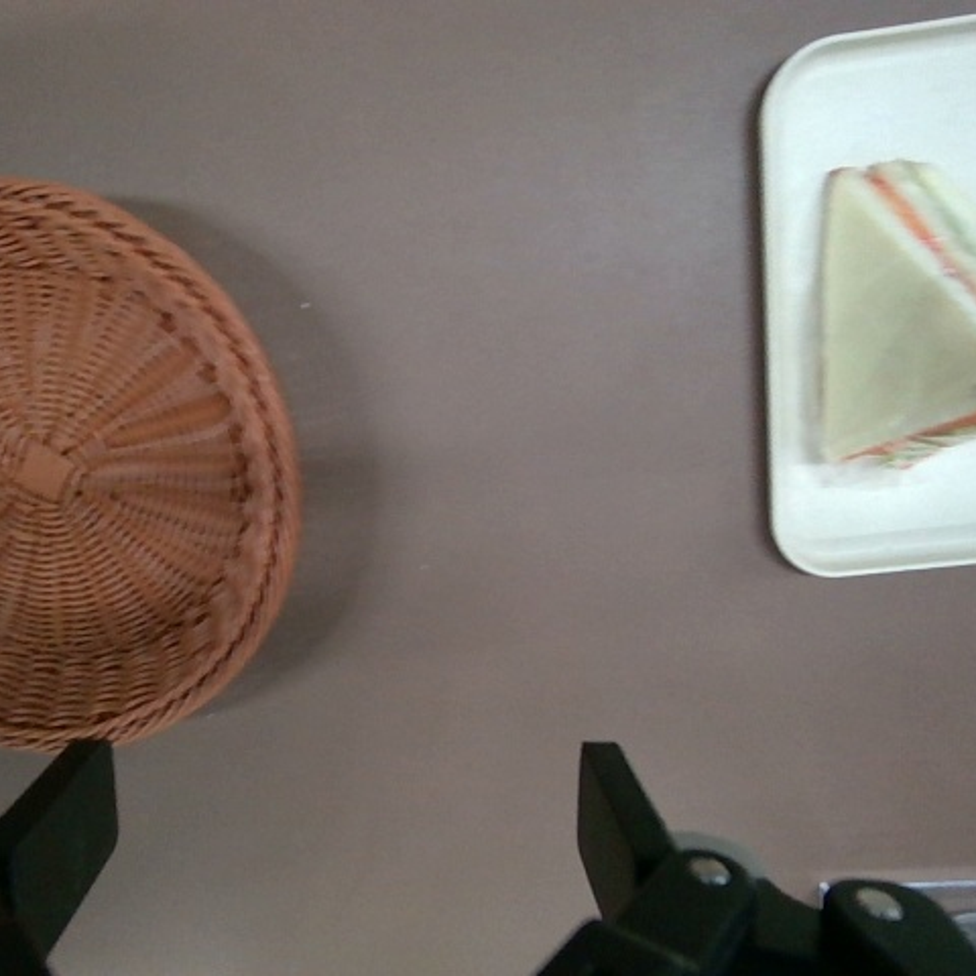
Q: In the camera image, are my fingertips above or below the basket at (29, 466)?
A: below
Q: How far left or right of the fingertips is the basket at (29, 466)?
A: 199 mm left
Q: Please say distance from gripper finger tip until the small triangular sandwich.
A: 318 mm
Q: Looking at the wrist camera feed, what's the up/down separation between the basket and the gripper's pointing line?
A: 24 mm up
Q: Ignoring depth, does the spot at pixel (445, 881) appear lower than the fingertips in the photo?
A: yes
